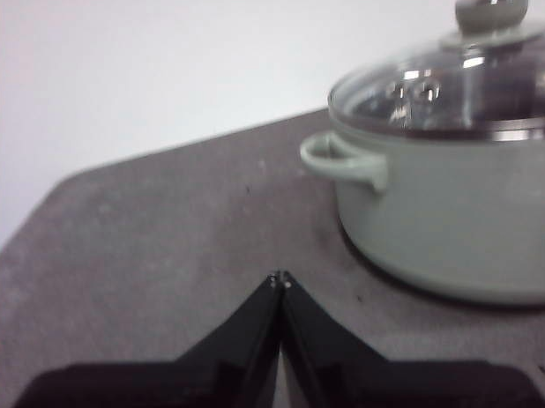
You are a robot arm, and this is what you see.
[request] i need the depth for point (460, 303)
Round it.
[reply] 29 cm.
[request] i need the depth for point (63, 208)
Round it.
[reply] 62 cm.
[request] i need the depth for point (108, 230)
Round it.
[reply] 52 cm.
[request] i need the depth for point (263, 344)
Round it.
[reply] 9 cm.
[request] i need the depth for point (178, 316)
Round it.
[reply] 35 cm.
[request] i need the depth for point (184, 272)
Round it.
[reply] 40 cm.
